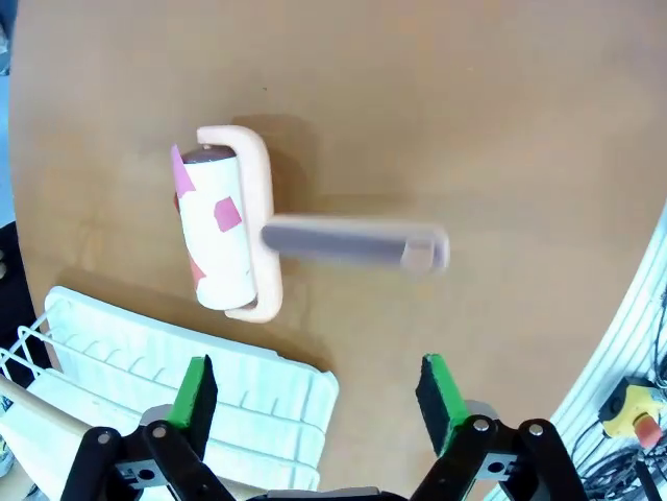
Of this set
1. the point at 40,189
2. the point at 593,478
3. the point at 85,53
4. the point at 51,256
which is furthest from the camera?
the point at 593,478

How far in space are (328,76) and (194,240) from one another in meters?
0.127

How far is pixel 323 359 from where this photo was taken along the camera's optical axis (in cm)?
31.5

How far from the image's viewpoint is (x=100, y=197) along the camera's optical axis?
0.883 feet

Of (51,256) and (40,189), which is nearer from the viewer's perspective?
(40,189)

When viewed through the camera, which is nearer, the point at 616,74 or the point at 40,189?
the point at 616,74

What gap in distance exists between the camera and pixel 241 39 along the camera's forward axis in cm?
20.6

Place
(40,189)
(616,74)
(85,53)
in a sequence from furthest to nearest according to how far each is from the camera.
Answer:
1. (40,189)
2. (85,53)
3. (616,74)

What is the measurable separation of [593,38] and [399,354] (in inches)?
11.09

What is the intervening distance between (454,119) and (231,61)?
5.73 inches

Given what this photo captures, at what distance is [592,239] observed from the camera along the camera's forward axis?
23.7cm

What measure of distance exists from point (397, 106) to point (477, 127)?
0.052 metres

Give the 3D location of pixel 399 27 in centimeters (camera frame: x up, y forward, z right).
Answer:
(13.6, 19.4, 3.9)

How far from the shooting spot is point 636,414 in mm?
355

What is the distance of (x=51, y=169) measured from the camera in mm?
262

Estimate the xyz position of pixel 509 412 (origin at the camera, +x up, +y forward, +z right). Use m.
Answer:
(-0.153, 0.325, 0.173)

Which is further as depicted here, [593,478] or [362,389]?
[593,478]

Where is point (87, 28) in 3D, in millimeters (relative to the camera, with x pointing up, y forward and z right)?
(173, 204, -188)

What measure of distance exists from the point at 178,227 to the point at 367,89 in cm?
17.1

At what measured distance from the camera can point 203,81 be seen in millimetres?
221

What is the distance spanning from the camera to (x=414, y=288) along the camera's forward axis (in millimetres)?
273

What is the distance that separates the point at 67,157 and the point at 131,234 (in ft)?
0.300

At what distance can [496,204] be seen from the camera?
0.236 metres
